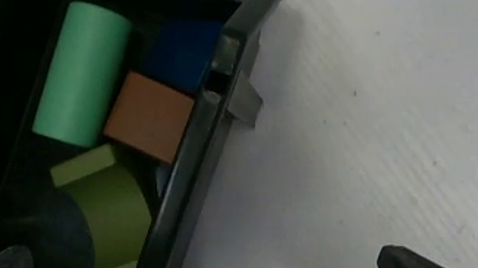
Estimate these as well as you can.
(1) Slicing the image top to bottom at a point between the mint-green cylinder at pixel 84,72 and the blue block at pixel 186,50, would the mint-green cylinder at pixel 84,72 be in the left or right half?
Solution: left
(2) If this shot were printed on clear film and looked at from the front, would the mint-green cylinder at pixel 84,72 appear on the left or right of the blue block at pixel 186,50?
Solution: left
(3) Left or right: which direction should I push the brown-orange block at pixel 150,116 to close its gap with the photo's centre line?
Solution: right
